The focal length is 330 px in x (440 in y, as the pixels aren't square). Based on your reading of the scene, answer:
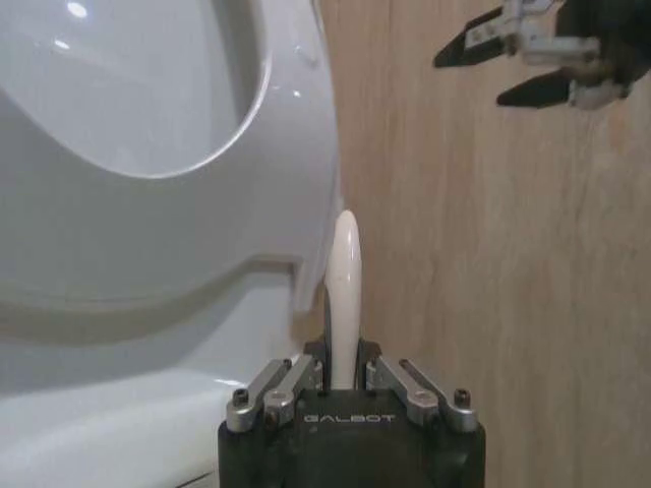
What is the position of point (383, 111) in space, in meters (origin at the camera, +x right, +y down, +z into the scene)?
(0.106, -0.206, 0.666)

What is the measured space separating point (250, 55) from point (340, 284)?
216 millimetres

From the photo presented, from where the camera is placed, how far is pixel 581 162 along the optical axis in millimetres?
451

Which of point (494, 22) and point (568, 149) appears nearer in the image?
point (494, 22)

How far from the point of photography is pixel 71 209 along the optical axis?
188mm

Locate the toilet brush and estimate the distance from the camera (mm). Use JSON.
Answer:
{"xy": [344, 295], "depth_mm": 178}

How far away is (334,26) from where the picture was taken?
0.770 m

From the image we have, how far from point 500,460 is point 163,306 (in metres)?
0.510

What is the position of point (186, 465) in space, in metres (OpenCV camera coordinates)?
(-0.099, 0.112, 0.223)

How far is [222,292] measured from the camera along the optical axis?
286 mm

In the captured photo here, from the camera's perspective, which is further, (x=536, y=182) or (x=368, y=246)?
(x=368, y=246)

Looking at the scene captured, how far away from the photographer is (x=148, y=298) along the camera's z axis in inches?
9.25

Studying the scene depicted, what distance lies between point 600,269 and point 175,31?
550 mm

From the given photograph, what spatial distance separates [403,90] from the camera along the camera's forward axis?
638 millimetres

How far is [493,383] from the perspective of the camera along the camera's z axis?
512 mm

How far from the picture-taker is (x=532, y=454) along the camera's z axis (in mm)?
476

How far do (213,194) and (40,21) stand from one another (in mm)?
158

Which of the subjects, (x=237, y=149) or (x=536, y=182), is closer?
(x=237, y=149)
